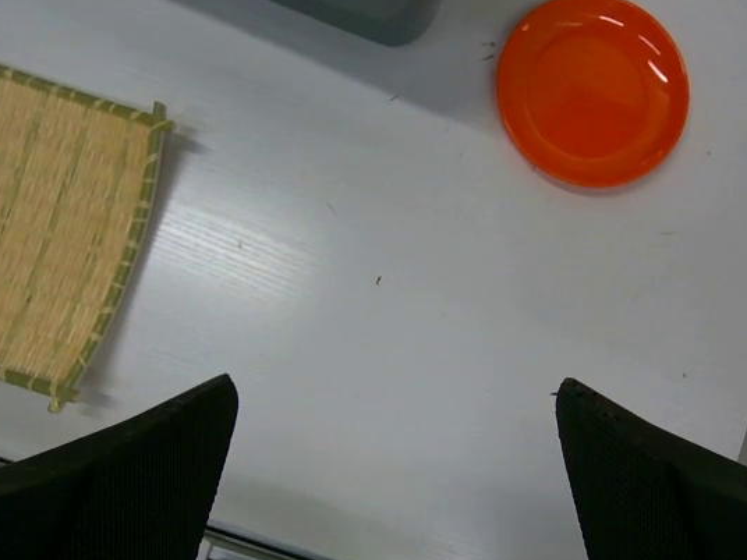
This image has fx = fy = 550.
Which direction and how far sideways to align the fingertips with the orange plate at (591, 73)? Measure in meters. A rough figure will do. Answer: 0.14 to the right
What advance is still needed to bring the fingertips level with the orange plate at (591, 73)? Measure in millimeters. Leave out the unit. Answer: 342
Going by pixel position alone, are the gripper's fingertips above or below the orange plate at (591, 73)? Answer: below
